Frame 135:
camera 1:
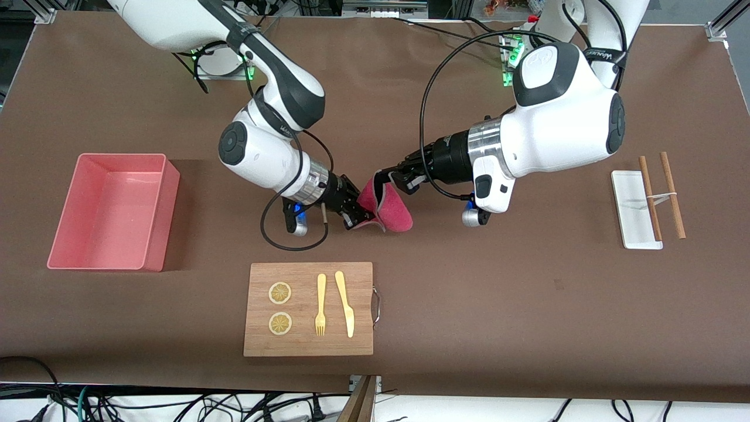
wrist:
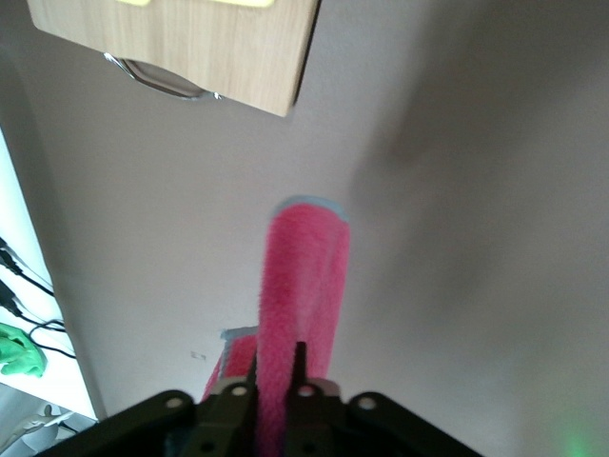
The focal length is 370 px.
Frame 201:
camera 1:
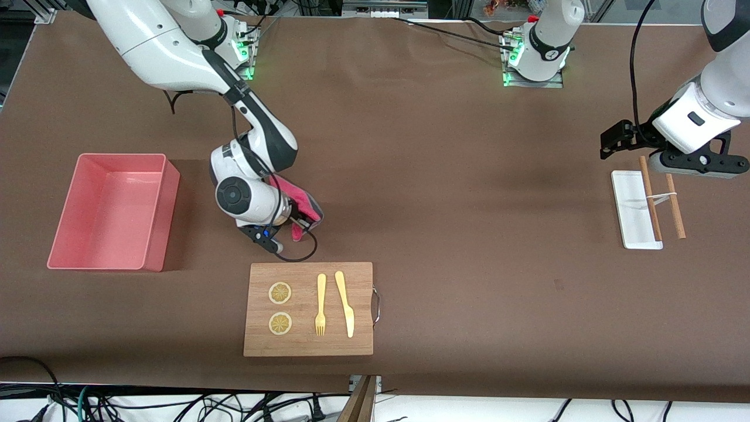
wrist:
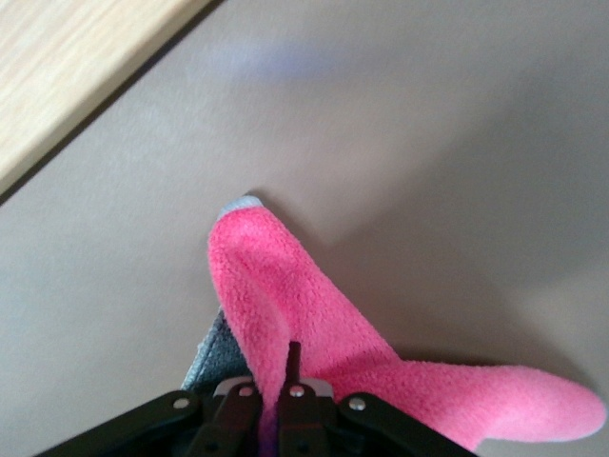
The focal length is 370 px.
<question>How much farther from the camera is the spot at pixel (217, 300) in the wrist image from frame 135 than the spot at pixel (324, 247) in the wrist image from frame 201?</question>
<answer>36.2 centimetres</answer>
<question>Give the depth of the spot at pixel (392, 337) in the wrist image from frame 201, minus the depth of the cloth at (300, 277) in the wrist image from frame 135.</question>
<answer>3.8 centimetres</answer>
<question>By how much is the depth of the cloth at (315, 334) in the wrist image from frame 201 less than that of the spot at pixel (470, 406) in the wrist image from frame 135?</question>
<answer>37.4 centimetres</answer>
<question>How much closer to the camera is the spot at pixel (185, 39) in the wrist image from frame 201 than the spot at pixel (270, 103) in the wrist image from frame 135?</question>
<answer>17.0 centimetres</answer>
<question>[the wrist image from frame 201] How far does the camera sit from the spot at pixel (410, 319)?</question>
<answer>around 18.2 centimetres</answer>
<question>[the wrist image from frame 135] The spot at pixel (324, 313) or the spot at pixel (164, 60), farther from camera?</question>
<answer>the spot at pixel (164, 60)</answer>
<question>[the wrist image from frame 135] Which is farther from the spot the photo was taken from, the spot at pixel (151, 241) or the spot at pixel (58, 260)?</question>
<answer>the spot at pixel (58, 260)</answer>
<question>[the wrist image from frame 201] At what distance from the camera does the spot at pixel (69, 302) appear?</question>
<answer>around 18.3 centimetres</answer>
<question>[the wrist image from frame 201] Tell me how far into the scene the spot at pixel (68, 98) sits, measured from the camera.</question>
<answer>around 13.9 centimetres</answer>
